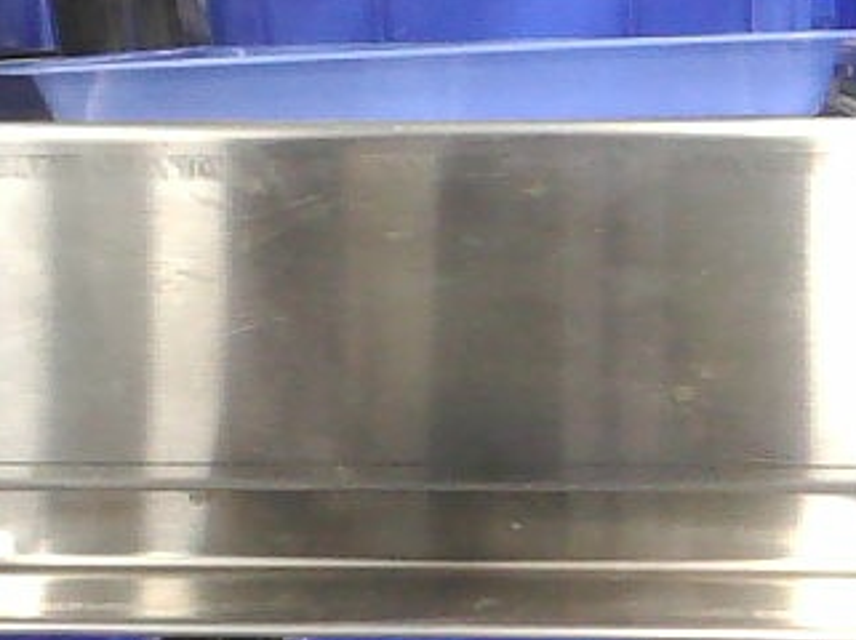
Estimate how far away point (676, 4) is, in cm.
71.3
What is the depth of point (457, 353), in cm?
24.1
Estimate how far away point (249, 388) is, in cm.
24.5
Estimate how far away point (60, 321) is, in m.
0.243
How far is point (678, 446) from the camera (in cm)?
24.4
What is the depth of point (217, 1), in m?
0.737
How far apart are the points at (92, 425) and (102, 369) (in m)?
0.011
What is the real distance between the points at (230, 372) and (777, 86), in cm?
28.7
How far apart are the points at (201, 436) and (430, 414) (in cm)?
4.4
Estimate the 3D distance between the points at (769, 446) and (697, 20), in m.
0.521
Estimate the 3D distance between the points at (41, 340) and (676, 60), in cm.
28.7
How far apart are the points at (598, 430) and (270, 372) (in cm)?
6.2
